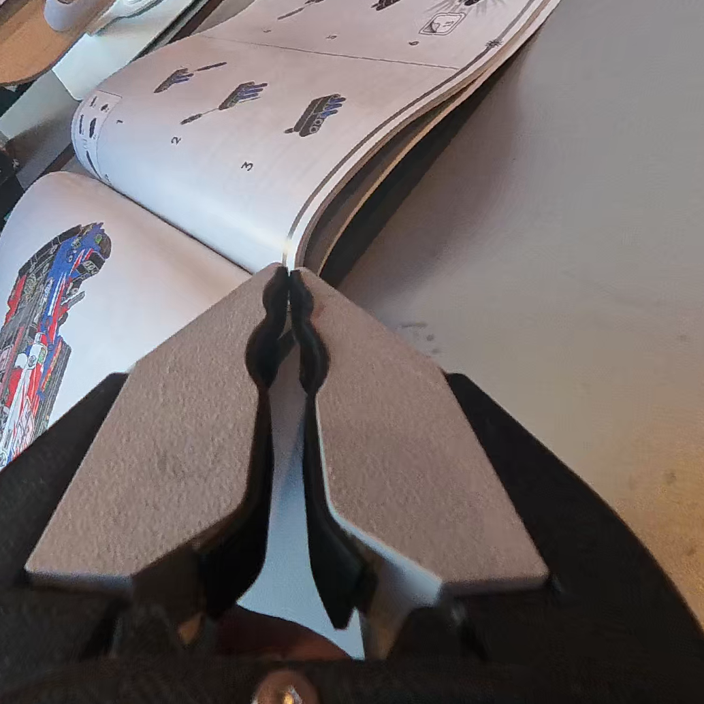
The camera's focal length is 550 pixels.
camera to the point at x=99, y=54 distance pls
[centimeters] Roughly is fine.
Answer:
41 centimeters, roughly.
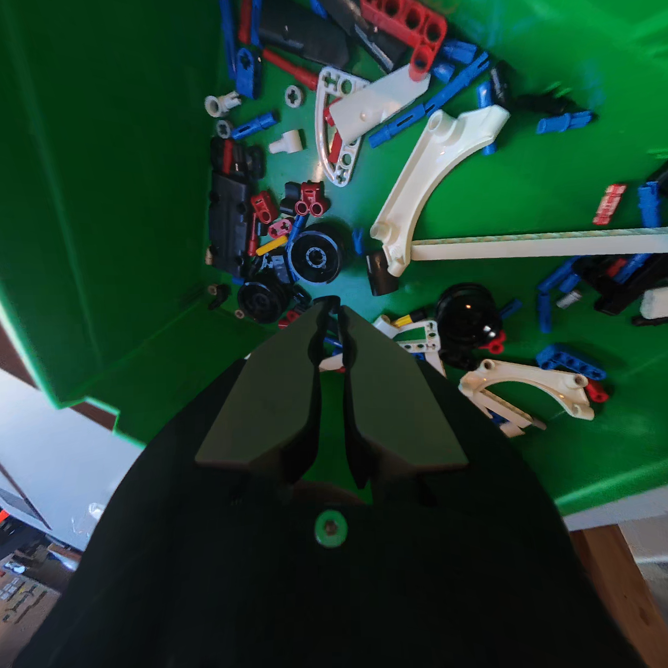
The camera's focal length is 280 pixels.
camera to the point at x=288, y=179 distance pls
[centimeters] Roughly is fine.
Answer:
15 centimeters, roughly.
